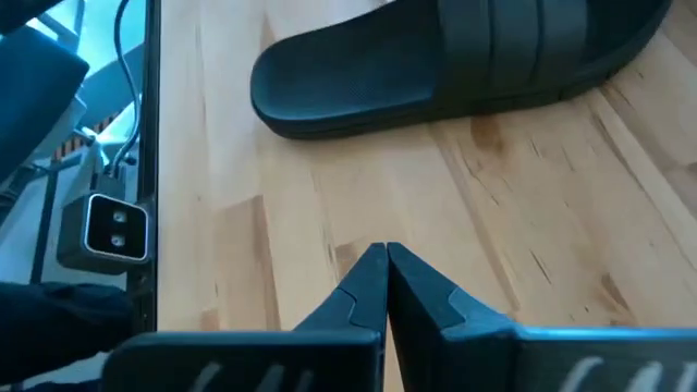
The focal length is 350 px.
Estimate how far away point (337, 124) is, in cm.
22.4
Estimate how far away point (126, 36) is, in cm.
40.9
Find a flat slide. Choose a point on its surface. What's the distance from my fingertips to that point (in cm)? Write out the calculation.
Where the fingertips would meet: pixel (389, 257), depth ≈ 10.9 cm
Flat slide: pixel (457, 54), depth ≈ 17.8 cm
Ahead = object depth − fingertip depth = 17.8 − 10.9 = 6.9 cm
Right of the fingertips ≈ 4.1 cm
Down from the fingertips ≈ -9.1 cm
Total distance = √(ahead² + right² + down²) = √(6.9² + 4.1² + (-9.1)²) = 12.1 cm
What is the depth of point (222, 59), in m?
0.321
